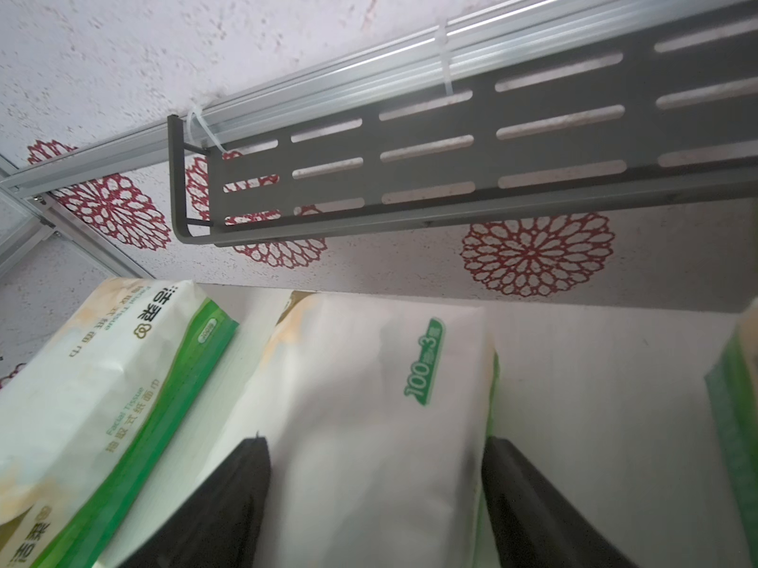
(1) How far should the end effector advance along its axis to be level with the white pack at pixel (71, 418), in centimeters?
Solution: 4.0 cm
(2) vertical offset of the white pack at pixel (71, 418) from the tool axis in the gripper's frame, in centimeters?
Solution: Down 3.1 cm
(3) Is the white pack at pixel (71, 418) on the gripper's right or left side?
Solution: Left
